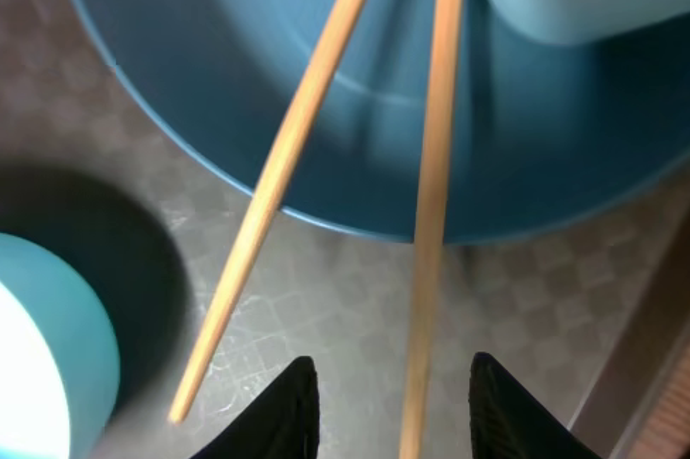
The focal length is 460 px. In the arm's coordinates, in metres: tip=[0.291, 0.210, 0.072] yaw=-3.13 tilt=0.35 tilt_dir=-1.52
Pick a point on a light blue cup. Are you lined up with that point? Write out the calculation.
Light blue cup: at (27, 360)
Going straight down, the gripper lands at: (387, 301)
Gap right in the picture ≈ -0.137 m
Gap up in the picture ≈ -0.023 m
Picture right, in the arm's axes = (cos(yaw), sin(yaw)) = (cos(-3.13), sin(-3.13)) = (-1.000, -0.012)
Picture up, in the arm's axes = (-sin(yaw), cos(yaw)) = (0.012, -1.000)
Move = gap right × picture right + gap up × picture up = -0.137 × (-1.000, -0.012) + (-0.023) × (0.012, -1.000) = (0.137, 0.025) m
Target = tip + move = (0.291, 0.210) + (0.137, 0.025) = (0.428, 0.235) m
Distance to move = √(0.137² + 0.025²) = 0.139 m
Lined up (within 0.02 m)? 0.139 ≥ 0.02, so no
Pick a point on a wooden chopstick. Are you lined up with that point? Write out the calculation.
Wooden chopstick: at (282, 160)
Going straight down, the gripper lands at: (387, 301)
Gap right in the picture ≈ -0.025 m
Gap up in the picture ≈ 0.049 m
Picture right, in the arm's axes = (cos(yaw), sin(yaw)) = (cos(-3.13), sin(-3.13)) = (-1.000, -0.012)
Picture up, in the arm's axes = (-sin(yaw), cos(yaw)) = (0.012, -1.000)
Move = gap right × picture right + gap up × picture up = -0.025 × (-1.000, -0.012) + 0.049 × (0.012, -1.000) = (0.026, -0.049) m
Target = tip + move = (0.291, 0.210) + (0.026, -0.049) = (0.317, 0.161) m
Distance to move = √(0.026² + (-0.049)²) = 0.055 m
Lined up (within 0.02 m)? 0.055 ≥ 0.02, so no
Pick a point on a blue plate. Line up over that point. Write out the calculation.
Blue plate: at (583, 117)
Going straight down, the gripper lands at: (387, 301)
Gap right in the picture ≈ 0.061 m
Gap up in the picture ≈ 0.064 m
Picture right, in the arm's axes = (cos(yaw), sin(yaw)) = (cos(-3.13), sin(-3.13)) = (-1.000, -0.012)
Picture up, in the arm's axes = (-sin(yaw), cos(yaw)) = (0.012, -1.000)
Move = gap right × picture right + gap up × picture up = 0.061 × (-1.000, -0.012) + 0.064 × (0.012, -1.000) = (-0.060, -0.065) m
Target = tip + move = (0.291, 0.210) + (-0.060, -0.065) = (0.231, 0.145) m
Distance to move = √((-0.060)² + (-0.065)²) = 0.088 m
Lined up to begin with (within 0.02 m)? 0.088 ≥ 0.02, so no
